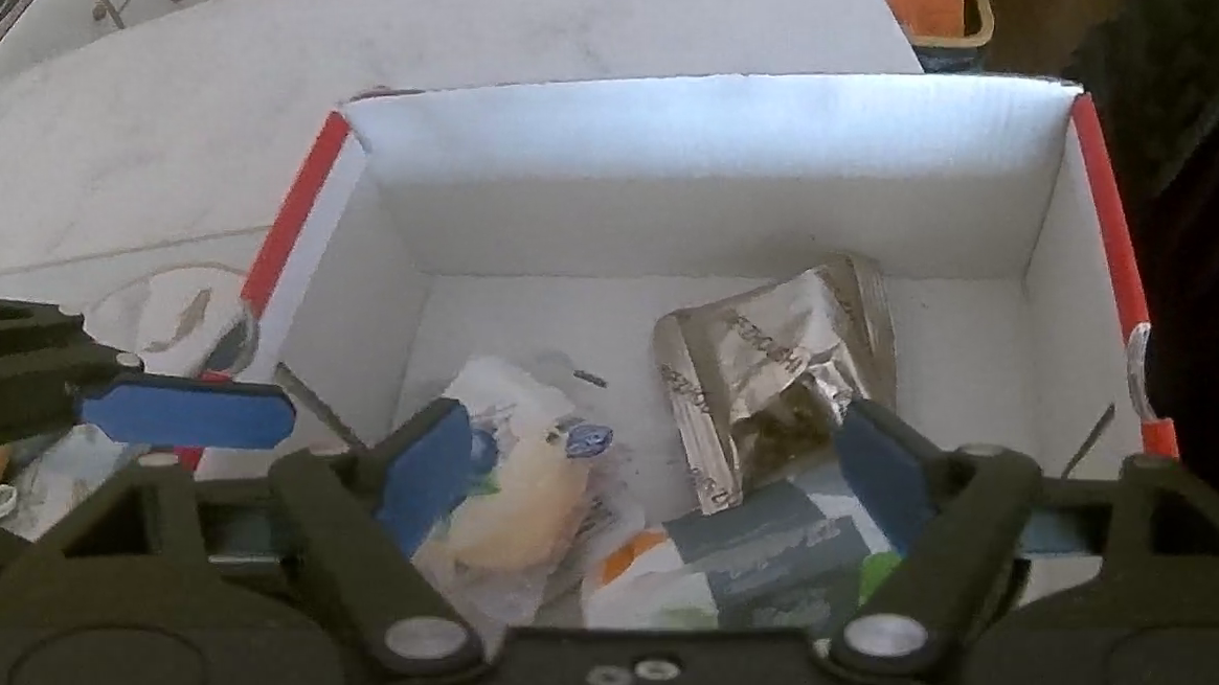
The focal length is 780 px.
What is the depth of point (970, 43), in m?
1.14
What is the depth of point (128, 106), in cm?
54.3
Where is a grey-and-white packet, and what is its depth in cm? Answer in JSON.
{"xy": [748, 558], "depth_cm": 21.1}
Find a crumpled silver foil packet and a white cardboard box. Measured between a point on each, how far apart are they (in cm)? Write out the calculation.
Crumpled silver foil packet: at (768, 354), depth: about 26.6 cm
White cardboard box: at (708, 143), depth: about 28.1 cm
Gap across the image: about 7.6 cm
Depth gap = 28.1 - 26.6 = 1.5 cm
Straight-line distance = sqrt(gap across the image^2 + depth gap^2) = sqrt(7.6^2 + 1.5^2) = 7.7 cm
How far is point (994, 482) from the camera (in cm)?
8.3
